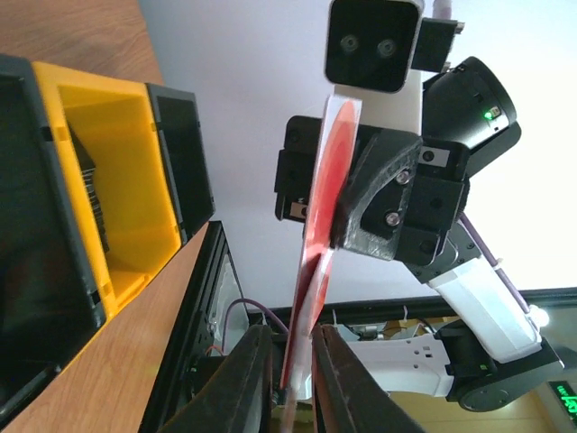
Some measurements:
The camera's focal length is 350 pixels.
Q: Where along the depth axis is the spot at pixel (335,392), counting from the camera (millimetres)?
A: 61 millimetres
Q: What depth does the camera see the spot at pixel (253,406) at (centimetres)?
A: 6.6 centimetres
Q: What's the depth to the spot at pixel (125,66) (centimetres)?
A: 40.3 centimetres
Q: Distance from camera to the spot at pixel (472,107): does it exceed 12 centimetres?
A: yes
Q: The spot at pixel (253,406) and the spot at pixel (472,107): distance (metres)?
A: 0.235 metres
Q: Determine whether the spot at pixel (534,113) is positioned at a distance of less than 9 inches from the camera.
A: no
